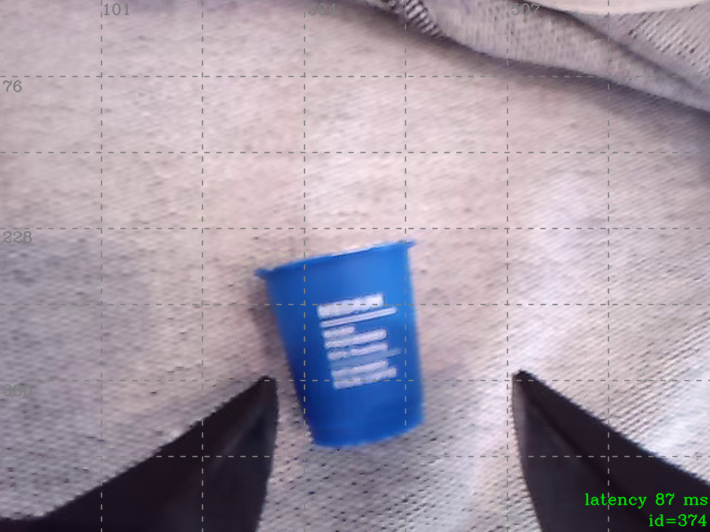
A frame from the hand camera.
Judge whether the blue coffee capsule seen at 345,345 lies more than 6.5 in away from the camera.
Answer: no
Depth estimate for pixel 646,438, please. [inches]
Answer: 6.0 in
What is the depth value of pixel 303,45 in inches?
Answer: 6.1 in
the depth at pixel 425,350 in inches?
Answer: 5.8 in
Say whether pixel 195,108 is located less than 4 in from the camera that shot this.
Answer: no
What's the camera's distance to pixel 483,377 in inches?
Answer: 5.8 in
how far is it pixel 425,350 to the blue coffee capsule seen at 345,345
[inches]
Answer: 1.4 in
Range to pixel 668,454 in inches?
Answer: 6.0 in
